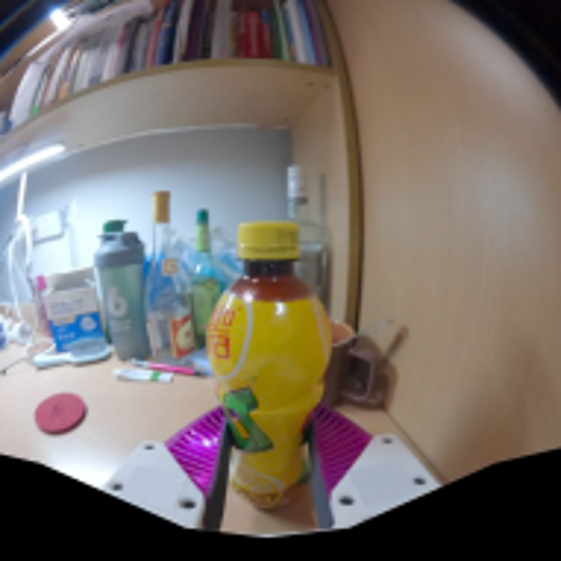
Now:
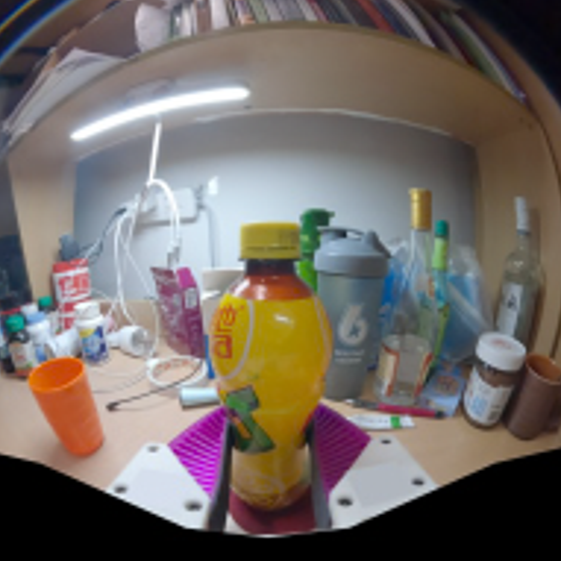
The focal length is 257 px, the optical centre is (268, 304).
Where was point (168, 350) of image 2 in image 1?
[40, 337]
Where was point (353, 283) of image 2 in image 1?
[110, 272]
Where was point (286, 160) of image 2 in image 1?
[122, 176]
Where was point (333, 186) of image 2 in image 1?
hidden
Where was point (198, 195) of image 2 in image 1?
[63, 215]
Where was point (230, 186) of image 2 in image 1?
[84, 205]
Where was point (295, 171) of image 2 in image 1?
[128, 185]
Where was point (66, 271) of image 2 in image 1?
out of view
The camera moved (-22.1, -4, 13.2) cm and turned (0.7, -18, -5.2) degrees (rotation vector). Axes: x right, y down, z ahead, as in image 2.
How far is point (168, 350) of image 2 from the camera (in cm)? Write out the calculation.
Match in image 1: (40, 337)
Lens distortion: too large to triangulate
Estimated depth: about 46.8 cm
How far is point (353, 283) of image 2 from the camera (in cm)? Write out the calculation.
Match in image 1: (110, 272)
Lens distortion: too large to triangulate
Estimated depth: about 27.5 cm
